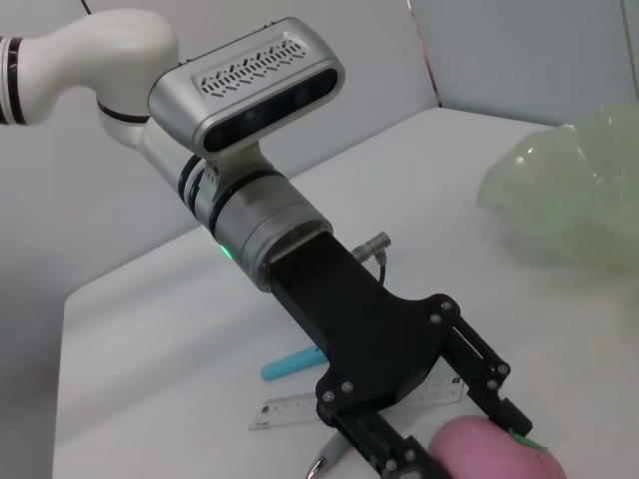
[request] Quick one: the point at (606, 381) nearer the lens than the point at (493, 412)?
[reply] Nope.
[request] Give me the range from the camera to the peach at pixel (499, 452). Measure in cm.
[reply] 27.1 centimetres.
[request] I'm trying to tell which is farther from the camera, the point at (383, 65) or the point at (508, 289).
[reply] The point at (383, 65).
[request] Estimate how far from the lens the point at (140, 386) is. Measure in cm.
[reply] 54.6 centimetres.
